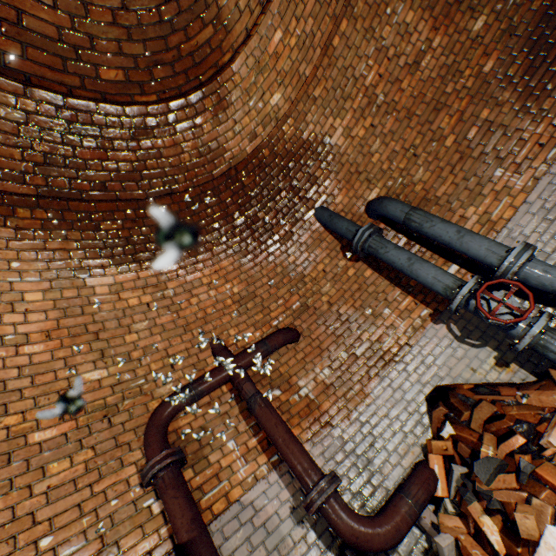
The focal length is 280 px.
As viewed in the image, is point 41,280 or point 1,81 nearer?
point 1,81

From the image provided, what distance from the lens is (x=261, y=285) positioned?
3.92 metres

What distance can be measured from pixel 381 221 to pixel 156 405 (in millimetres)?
3731

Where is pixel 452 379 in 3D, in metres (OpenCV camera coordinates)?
(2.02, 1.18, 3.23)

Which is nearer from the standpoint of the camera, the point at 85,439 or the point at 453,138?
the point at 85,439

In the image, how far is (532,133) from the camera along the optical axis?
11.2 ft

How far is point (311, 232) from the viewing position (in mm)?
4125

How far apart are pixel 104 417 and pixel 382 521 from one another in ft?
8.41

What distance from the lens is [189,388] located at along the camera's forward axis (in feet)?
9.72

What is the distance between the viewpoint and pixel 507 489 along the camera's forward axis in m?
1.93

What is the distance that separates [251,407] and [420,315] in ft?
7.98

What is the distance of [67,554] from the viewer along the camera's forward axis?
1.94m

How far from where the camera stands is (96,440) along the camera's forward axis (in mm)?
2475

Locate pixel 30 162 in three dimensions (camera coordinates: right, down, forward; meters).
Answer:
(-1.98, -0.93, 2.22)

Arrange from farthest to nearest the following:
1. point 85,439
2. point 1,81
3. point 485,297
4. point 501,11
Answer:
1. point 501,11
2. point 485,297
3. point 85,439
4. point 1,81

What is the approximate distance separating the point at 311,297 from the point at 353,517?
2433 mm

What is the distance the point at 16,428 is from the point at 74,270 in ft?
4.55

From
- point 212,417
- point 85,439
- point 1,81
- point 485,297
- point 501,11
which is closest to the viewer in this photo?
point 1,81

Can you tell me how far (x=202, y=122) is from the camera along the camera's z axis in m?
2.87

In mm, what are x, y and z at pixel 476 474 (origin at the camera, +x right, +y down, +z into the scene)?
(1506, 1493, 2109)

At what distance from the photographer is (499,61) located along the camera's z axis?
3.53 meters

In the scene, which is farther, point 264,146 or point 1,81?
point 264,146

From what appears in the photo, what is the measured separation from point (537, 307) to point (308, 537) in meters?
3.37
